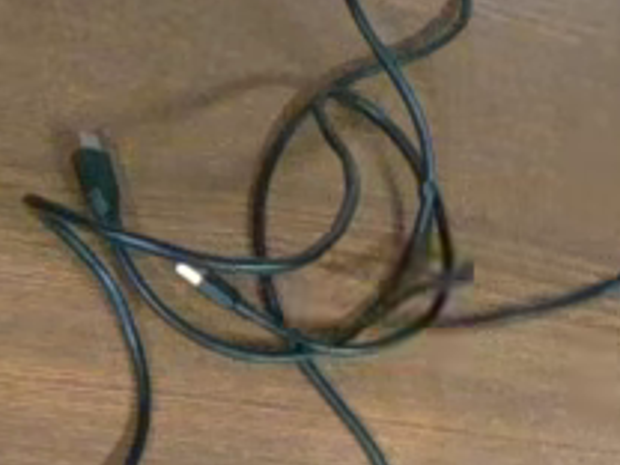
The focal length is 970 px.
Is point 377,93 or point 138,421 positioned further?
point 377,93

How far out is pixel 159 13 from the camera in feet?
1.63

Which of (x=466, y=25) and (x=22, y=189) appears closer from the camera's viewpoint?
(x=22, y=189)

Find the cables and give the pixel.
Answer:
(284,335)

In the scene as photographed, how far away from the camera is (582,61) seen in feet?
1.98

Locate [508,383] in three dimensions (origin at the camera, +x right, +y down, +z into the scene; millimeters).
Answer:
(102, 79, 514)

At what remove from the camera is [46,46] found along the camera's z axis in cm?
46.4

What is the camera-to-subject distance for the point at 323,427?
463mm

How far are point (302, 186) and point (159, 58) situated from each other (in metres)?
0.10

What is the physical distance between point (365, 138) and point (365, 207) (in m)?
0.04

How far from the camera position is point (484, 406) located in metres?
0.50

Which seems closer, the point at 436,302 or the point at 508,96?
the point at 436,302

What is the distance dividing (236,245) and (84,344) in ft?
0.30

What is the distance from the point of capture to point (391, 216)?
51.6 centimetres

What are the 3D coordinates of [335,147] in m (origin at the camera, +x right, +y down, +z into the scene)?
(0.011, -0.043, 0.513)

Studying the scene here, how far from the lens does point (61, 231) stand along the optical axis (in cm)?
43.5

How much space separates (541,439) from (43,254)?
0.27 m

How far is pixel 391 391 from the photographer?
1.589 feet
